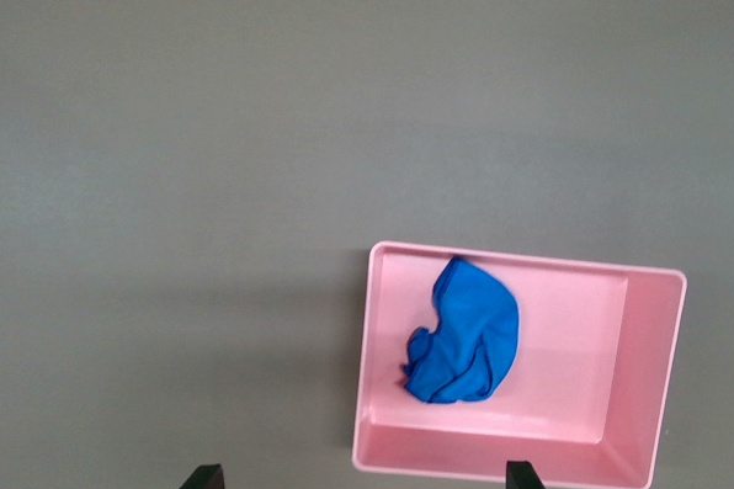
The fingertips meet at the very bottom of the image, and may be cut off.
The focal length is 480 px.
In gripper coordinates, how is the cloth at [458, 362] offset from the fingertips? 8.5 centimeters right; 5.8 centimeters down; 37.4 centimeters forward
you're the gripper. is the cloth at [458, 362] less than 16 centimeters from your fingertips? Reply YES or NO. NO
